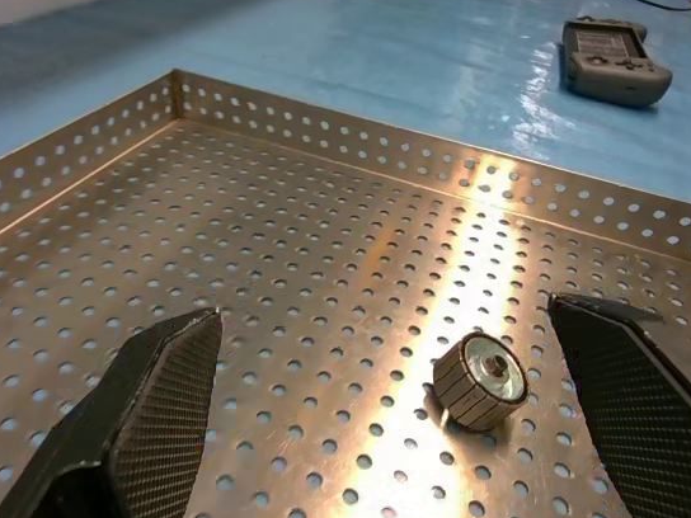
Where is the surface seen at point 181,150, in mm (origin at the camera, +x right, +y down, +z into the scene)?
(-116, -77, 349)

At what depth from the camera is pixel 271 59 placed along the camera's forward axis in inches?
19.18

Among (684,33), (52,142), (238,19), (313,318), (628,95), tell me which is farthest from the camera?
(684,33)

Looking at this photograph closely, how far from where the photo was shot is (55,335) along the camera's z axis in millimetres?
225

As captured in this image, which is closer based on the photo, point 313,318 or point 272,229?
point 313,318

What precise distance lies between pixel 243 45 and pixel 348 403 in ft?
1.370

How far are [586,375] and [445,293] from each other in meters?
0.181

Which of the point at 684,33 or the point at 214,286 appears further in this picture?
the point at 684,33

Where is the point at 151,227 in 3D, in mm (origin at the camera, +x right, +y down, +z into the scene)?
(-112, -18, 286)

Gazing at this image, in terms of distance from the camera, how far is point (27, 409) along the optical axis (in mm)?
198

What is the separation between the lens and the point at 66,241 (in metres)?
0.271

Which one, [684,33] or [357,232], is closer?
[357,232]

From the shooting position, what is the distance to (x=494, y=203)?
339 mm

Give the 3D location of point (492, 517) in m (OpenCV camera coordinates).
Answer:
(0.055, 0.097, 0.187)

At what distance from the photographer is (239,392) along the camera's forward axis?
0.701 feet

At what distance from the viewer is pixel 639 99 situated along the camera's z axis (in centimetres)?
48.5

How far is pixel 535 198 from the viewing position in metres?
0.329

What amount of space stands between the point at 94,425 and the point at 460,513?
0.531 ft

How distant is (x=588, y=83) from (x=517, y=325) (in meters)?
0.345

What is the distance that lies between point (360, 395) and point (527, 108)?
36.3 cm

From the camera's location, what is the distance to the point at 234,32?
1.739 feet

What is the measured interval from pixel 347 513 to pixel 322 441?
0.029 m

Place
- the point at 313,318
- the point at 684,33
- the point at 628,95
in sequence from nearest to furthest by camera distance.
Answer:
the point at 313,318 → the point at 628,95 → the point at 684,33
